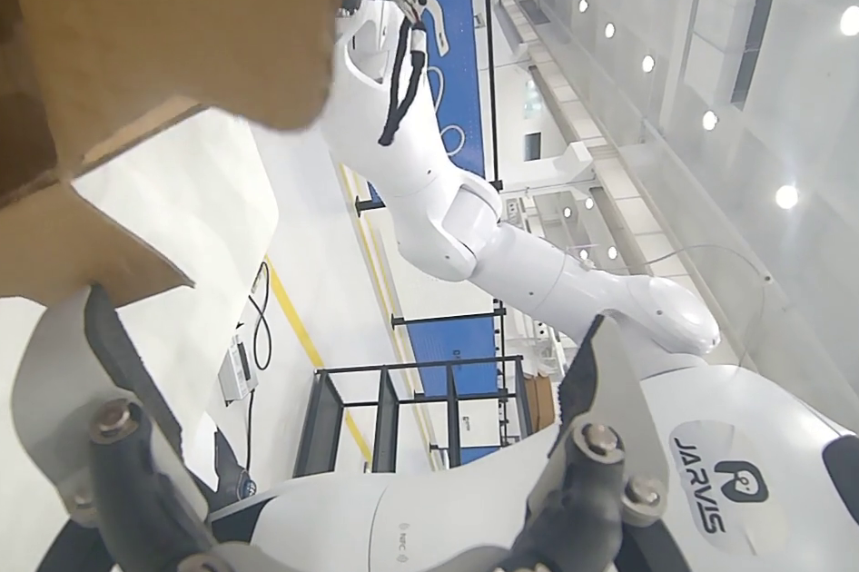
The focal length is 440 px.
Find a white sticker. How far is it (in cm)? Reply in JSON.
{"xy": [734, 509], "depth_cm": 28.4}
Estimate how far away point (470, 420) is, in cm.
390.4
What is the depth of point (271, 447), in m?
1.839
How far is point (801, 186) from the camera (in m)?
3.374
